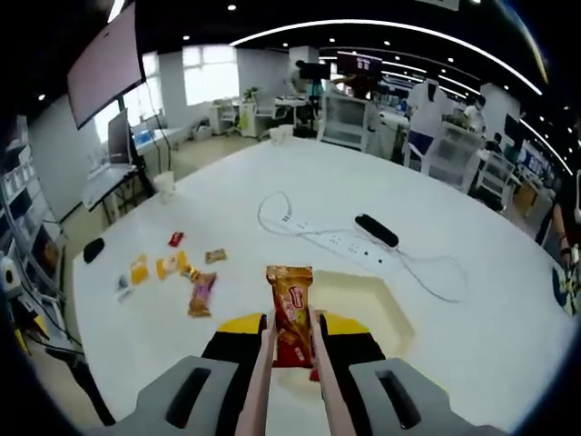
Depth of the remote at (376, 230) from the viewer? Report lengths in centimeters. approx. 40.6 centimeters
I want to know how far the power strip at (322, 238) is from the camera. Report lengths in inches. approx. 16.0 inches
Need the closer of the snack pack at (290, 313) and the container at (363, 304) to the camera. the snack pack
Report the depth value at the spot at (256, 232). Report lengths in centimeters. approx. 42.4 centimeters
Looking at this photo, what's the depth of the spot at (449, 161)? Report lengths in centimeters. approx. 109.7 centimeters
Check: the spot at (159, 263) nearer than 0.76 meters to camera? yep
